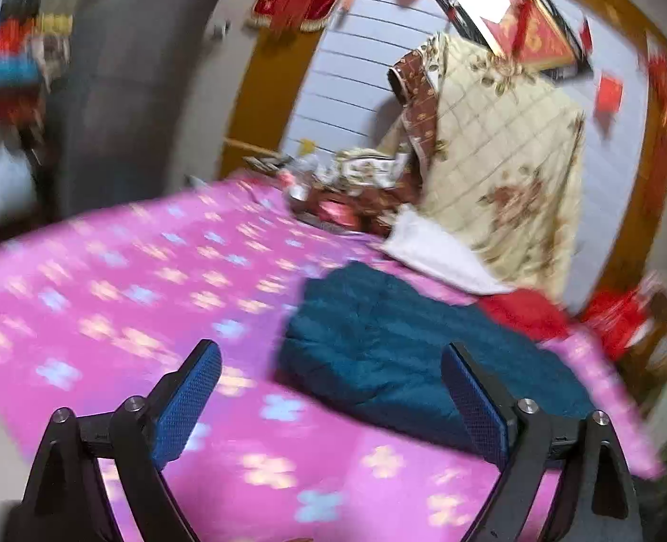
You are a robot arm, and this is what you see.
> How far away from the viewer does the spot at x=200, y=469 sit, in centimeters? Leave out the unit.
18.7
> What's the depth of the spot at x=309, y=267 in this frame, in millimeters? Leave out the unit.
620
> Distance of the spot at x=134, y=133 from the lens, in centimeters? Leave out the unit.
97.4
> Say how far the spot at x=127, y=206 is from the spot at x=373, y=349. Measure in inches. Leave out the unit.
25.3
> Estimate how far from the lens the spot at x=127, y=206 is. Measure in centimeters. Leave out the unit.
56.4
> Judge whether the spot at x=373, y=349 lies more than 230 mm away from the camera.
Yes.
